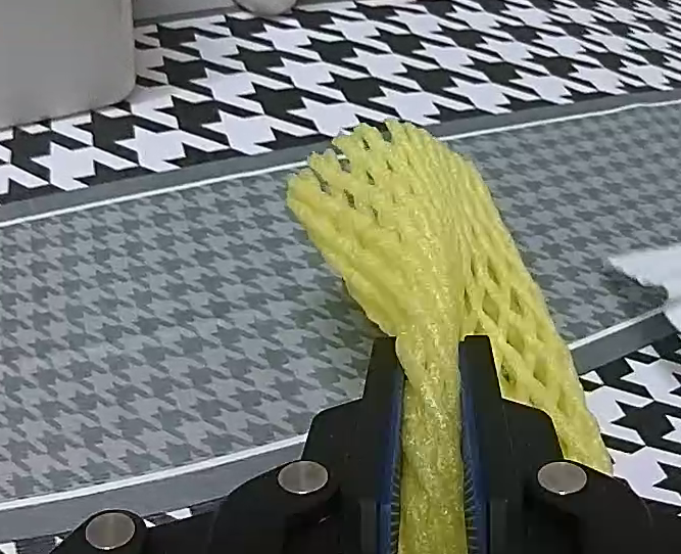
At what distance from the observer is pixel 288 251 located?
202 mm

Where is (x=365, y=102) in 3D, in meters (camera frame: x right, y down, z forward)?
(0.010, -0.073, 0.257)

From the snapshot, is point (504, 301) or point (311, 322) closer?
point (504, 301)

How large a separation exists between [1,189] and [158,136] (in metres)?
0.066

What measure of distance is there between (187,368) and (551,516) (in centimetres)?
12.0

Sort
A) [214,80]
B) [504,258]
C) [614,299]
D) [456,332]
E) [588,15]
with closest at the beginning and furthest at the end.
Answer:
[456,332] → [504,258] → [614,299] → [214,80] → [588,15]

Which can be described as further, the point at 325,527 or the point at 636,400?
the point at 636,400

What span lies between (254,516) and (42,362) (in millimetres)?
119

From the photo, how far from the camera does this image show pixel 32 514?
14.1 cm

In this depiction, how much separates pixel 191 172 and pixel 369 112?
78mm

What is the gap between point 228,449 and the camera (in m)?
0.158

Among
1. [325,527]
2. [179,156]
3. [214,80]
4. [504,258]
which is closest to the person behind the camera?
[325,527]

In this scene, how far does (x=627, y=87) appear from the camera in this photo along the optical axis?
0.281 meters

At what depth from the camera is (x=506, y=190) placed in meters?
0.226

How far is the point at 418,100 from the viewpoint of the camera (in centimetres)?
26.1

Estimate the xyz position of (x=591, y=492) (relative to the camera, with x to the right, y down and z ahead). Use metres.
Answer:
(0.032, 0.030, 0.076)

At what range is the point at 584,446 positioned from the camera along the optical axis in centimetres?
12.3

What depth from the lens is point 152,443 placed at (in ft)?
0.517

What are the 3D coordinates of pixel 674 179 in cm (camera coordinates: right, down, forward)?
(14.1, -3.9, 23.8)

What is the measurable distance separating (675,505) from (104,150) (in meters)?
0.228

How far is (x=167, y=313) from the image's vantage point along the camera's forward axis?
0.605ft

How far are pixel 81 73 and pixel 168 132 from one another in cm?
4.5

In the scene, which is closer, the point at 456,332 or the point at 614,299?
the point at 456,332
